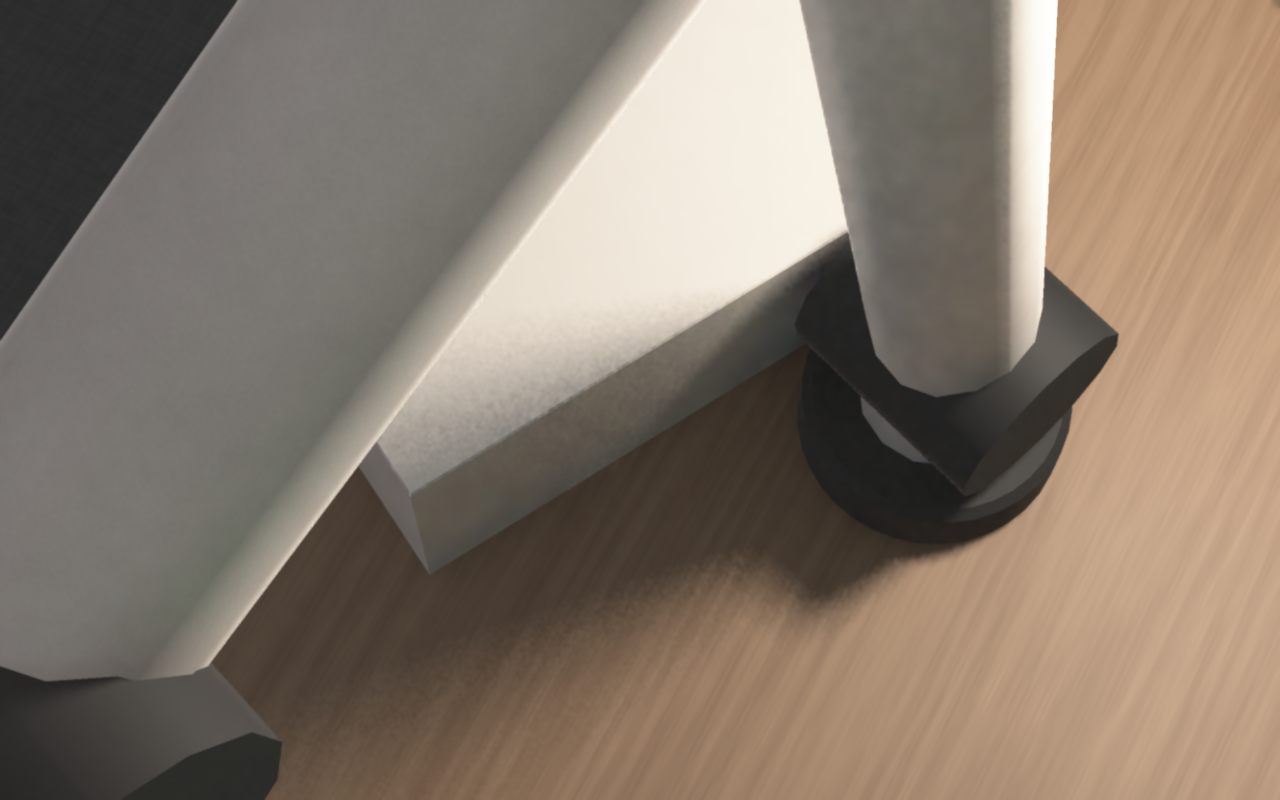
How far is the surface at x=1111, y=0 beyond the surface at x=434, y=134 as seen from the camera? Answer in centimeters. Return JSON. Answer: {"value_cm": 70.1}
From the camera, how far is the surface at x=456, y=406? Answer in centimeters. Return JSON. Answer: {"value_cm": 91.8}
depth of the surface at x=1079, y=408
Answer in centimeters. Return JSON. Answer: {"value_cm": 102.2}
